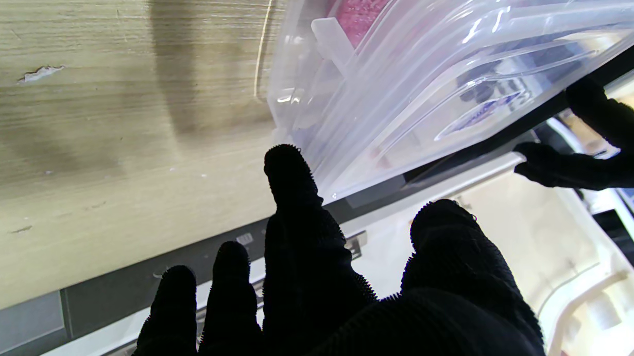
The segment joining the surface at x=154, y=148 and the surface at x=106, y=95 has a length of 57 mm.
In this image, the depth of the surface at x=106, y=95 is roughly 127 mm.
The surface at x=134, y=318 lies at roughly 372 mm from the camera.
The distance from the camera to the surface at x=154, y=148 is 181 mm.
